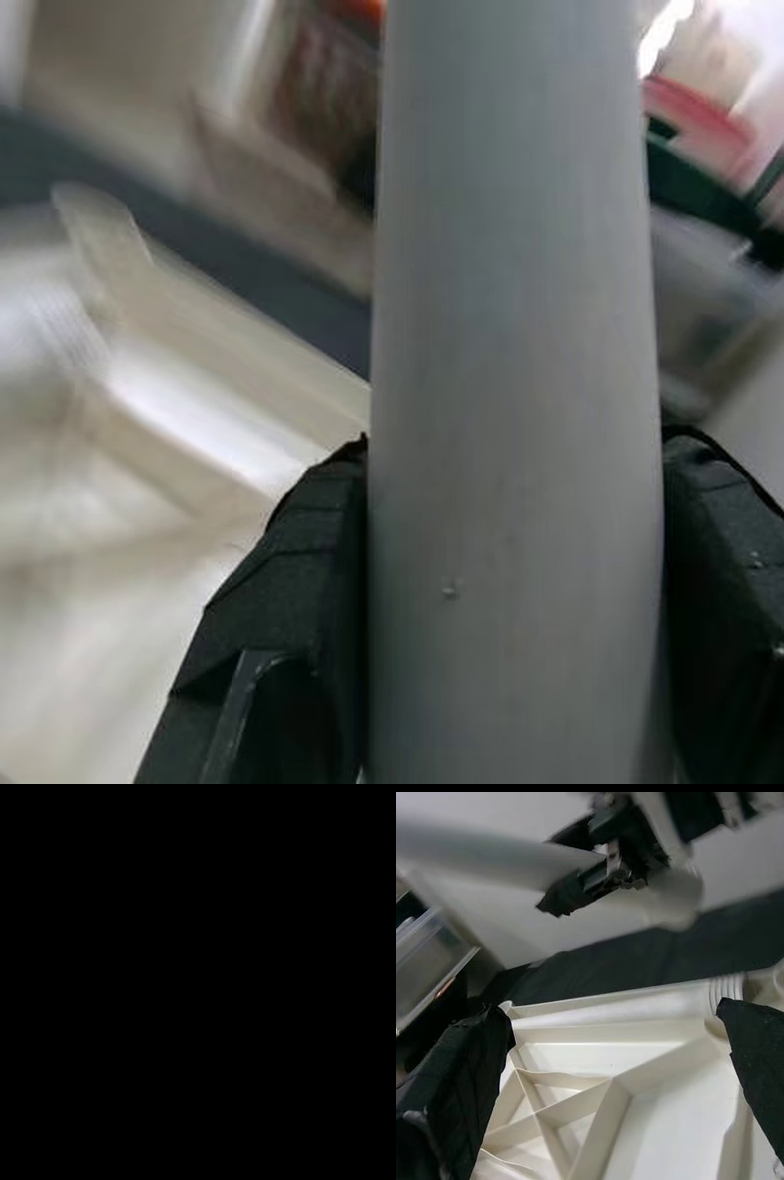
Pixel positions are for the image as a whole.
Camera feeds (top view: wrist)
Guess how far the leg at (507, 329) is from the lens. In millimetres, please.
around 68 millimeters
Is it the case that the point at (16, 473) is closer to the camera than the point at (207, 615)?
no
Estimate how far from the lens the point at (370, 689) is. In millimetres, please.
around 73 millimeters
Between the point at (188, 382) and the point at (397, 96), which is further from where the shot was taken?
the point at (188, 382)
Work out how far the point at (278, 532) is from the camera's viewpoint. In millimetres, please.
around 74 millimeters
